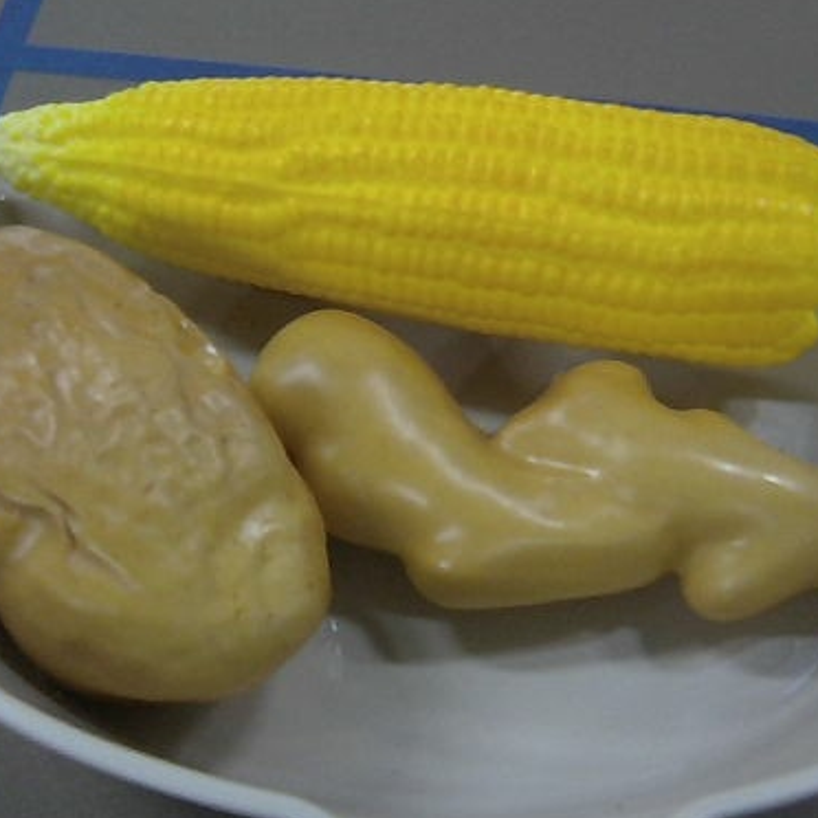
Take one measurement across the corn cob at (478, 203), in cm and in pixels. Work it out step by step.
Physical size ≈ 4.5 cm
Opposite edges: (462, 326), (493, 89)
Size in pixels = √((493 - 462)² + (326 - 89)²) = 239 px
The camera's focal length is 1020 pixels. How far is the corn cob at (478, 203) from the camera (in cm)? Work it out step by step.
Distance from the camera = focal length × physical size / size in pixels = 1020 × 4.5 / 239 = 19.2 cm
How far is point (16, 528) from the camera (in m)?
0.148
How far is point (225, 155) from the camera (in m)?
0.190
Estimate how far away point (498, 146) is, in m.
0.189
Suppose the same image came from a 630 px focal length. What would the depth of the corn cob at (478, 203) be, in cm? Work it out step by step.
Distance from the camera = focal length × physical size / size in pixels = 630 × 4.5 / 239 = 11.9 cm
